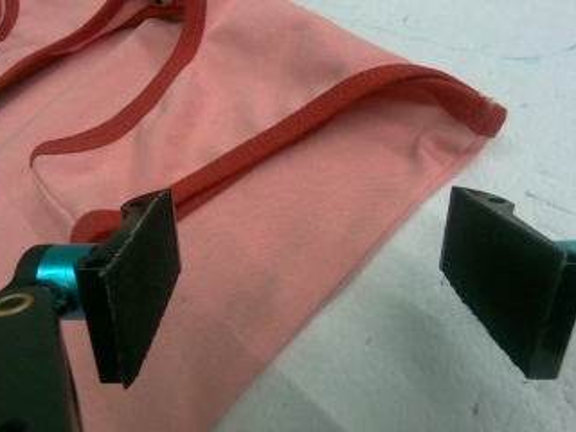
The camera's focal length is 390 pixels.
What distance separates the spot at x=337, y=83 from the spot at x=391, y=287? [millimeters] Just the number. 85
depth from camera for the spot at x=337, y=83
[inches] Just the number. 6.2
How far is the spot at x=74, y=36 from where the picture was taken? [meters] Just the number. 0.206
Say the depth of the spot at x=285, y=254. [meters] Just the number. 0.124
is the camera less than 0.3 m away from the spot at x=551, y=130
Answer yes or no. Yes.
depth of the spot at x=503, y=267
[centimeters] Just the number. 7.6
